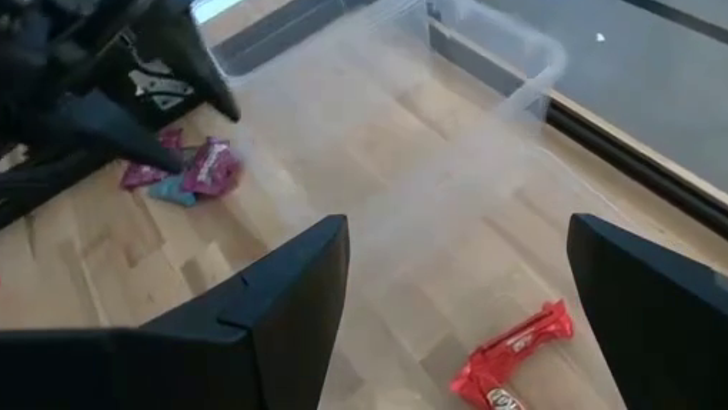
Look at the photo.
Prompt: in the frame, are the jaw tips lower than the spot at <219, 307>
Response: no

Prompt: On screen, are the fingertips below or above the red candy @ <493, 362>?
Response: above

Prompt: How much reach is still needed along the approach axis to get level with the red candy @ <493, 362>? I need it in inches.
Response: approx. 7.9 in

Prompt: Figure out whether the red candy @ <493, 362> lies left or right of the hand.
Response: right

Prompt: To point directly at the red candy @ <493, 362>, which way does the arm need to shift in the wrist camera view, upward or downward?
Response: down

